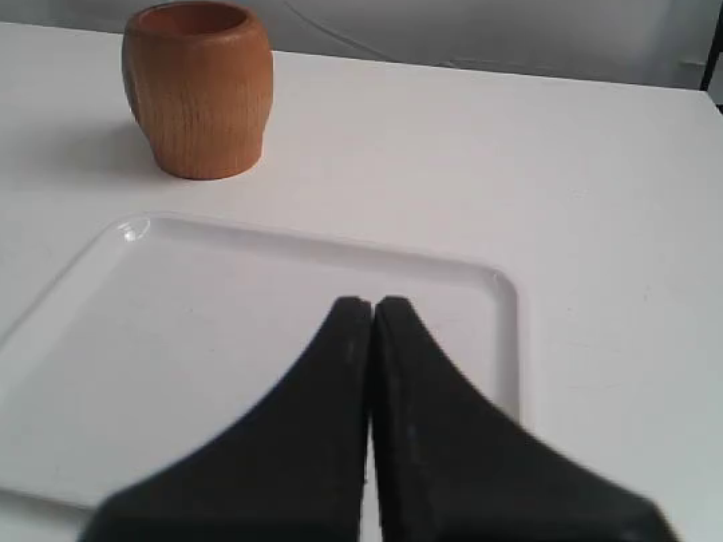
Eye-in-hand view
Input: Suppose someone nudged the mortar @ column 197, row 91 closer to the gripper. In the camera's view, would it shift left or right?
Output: right
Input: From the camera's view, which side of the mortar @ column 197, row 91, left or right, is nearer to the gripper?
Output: right
